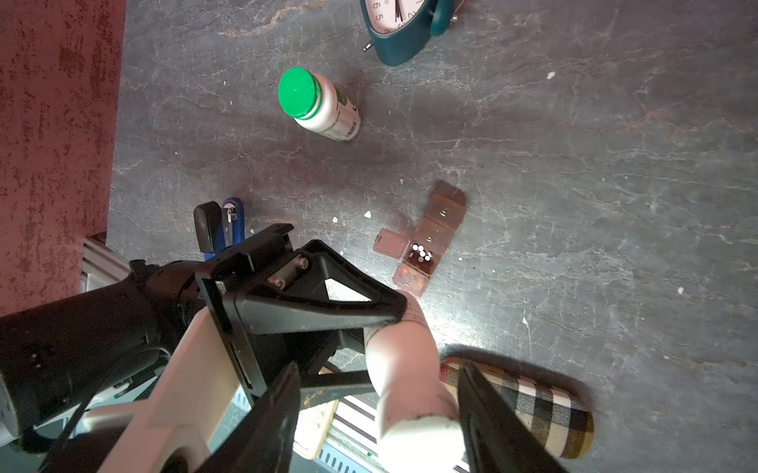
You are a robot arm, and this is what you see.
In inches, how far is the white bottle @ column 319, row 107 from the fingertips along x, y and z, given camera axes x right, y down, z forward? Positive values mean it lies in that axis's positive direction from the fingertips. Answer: (-2.0, -6.3, 6.2)
